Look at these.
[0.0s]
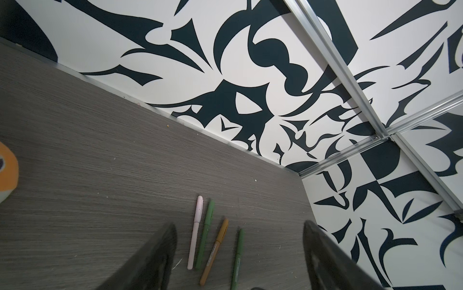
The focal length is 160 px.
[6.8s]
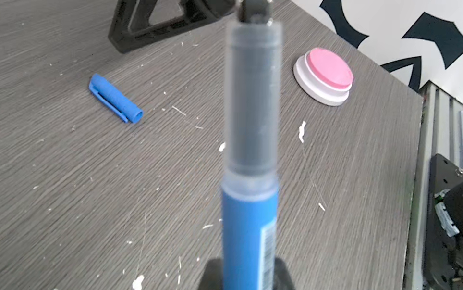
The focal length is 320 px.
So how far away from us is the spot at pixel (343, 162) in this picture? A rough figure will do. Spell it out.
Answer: three hundred eighty-three millimetres
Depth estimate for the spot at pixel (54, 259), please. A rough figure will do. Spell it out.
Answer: two hundred twenty-six millimetres
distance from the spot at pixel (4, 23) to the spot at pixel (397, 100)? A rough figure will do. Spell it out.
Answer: five hundred thirty-six millimetres
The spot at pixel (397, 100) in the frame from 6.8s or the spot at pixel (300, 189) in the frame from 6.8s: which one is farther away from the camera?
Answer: the spot at pixel (397, 100) in the frame from 6.8s
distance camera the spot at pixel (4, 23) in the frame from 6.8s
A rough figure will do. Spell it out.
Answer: three hundred nine millimetres
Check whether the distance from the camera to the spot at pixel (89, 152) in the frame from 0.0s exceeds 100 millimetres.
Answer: yes
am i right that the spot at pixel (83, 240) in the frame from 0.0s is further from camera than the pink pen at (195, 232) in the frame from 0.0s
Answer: no
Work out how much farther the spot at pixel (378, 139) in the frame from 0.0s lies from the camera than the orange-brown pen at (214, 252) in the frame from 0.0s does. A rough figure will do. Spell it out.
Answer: three hundred sixty-seven millimetres
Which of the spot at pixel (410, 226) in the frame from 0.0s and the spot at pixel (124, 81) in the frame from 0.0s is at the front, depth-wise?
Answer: the spot at pixel (124, 81) in the frame from 0.0s
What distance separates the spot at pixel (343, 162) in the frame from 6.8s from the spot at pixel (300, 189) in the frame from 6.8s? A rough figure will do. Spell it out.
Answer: eighty-one millimetres
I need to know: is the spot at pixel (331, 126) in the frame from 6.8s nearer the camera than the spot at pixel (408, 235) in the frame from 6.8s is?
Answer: no
